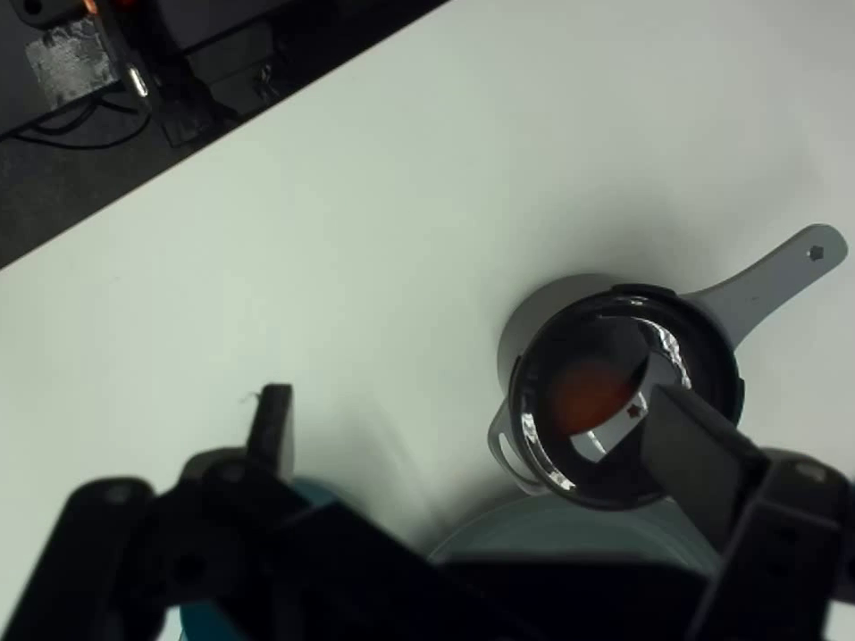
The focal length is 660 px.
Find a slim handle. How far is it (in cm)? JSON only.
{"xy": [741, 300], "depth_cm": 34.4}
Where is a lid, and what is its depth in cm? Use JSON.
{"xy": [629, 340], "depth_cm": 34.3}
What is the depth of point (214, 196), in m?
0.42
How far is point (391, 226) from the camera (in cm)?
41.4
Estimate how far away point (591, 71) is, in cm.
38.5
